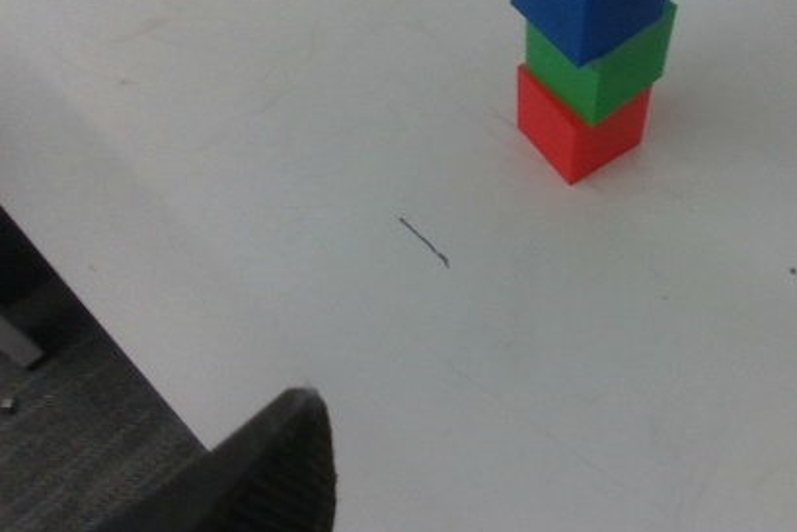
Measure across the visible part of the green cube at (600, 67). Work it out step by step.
True span ≈ 6.5 cm
Endpoints: (536, 78), (665, 57)
Span in pixels = sqrt((665 - 536)^2 + (78 - 57)^2) = 131 px
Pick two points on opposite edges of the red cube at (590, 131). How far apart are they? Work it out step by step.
True span ≈ 6.7 cm
Endpoints: (519, 118), (640, 141)
Span in pixels = sqrt((640 - 519)^2 + (141 - 118)^2) = 123 px
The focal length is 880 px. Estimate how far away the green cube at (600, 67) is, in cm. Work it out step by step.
Depth = focal length * true span / span in pixels = 880 * 6.5 / 131 = 43.7 cm
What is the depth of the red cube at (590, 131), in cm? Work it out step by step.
Depth = focal length * true span / span in pixels = 880 * 6.7 / 123 = 47.9 cm
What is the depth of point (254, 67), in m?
0.515
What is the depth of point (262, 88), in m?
0.507
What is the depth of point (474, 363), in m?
0.425
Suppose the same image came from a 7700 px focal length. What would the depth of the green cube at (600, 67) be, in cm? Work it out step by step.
Depth = focal length * true span / span in pixels = 7700 * 6.5 / 131 = 382.1 cm
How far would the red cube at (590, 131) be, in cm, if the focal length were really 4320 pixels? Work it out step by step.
Depth = focal length * true span / span in pixels = 4320 * 6.7 / 123 = 235.3 cm
